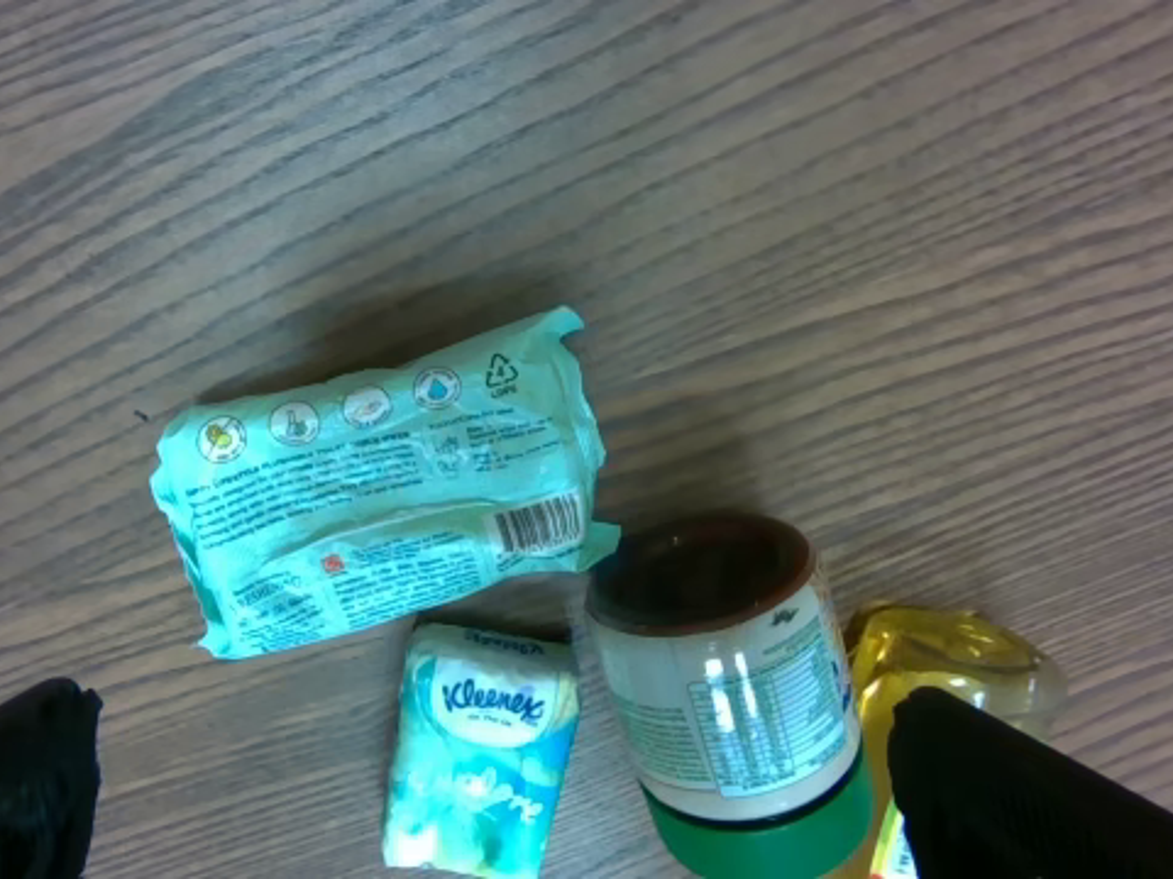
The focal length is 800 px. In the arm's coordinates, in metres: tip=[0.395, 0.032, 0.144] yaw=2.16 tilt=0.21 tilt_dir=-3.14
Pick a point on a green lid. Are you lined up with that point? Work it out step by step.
Green lid: at (766, 838)
Spot straight below the gripper: (462, 446)
Offset right in the image ≈ 0.075 m
Offset up in the image ≈ -0.096 m
Image right, in the arm's axes = (cos(yaw), sin(yaw)) = (cos(2.16), sin(2.16)) = (-0.556, 0.831)
Image up, in the arm's axes = (-sin(yaw), cos(yaw)) = (-0.831, -0.556)
Move = offset right * image right + offset up * image up = 0.075 * (-0.556, 0.831) + (-0.096) * (-0.831, -0.556) = (0.038, 0.116) m
New position = tip + move = (0.395, 0.032) + (0.038, 0.116) = (0.433, 0.148) m
Length of the move = sqrt(0.038^2 + 0.116^2) = 0.122 m
Lined up (within 0.02 m)? 0.122 >= 0.02, so no
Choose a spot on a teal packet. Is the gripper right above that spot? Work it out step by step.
Teal packet: at (380, 511)
Spot straight below the gripper: (462, 446)
Offset right in the image ≈ -0.023 m
Offset up in the image ≈ -0.017 m
Image right, in the arm's axes = (cos(yaw), sin(yaw)) = (cos(2.16), sin(2.16)) = (-0.556, 0.831)
Image up, in the arm's axes = (-sin(yaw), cos(yaw)) = (-0.831, -0.556)
Move = offset right * image right + offset up * image up = -0.023 * (-0.556, 0.831) + (-0.017) * (-0.831, -0.556) = (0.027, -0.010) m
New position = tip + move = (0.395, 0.032) + (0.027, -0.010) = (0.422, 0.022) m
Length of the move = sqrt(0.027^2 + (-0.010)^2) = 0.029 m
Lined up (within 0.02 m)? 0.029 >= 0.02, so no
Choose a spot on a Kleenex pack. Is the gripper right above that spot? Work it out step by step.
Kleenex pack: at (482, 780)
Spot straight below the gripper: (462, 446)
Offset right in the image ≈ 0.004 m
Offset up in the image ≈ -0.102 m
Image right, in the arm's axes = (cos(yaw), sin(yaw)) = (cos(2.16), sin(2.16)) = (-0.556, 0.831)
Image up, in the arm's axes = (-sin(yaw), cos(yaw)) = (-0.831, -0.556)
Move = offset right * image right + offset up * image up = 0.004 * (-0.556, 0.831) + (-0.102) * (-0.831, -0.556) = (0.083, 0.060) m
New position = tip + move = (0.395, 0.032) + (0.083, 0.060) = (0.478, 0.092) m
Length of the move = sqrt(0.083^2 + 0.060^2) = 0.102 m
Lined up (within 0.02 m)? 0.102 >= 0.02, so no
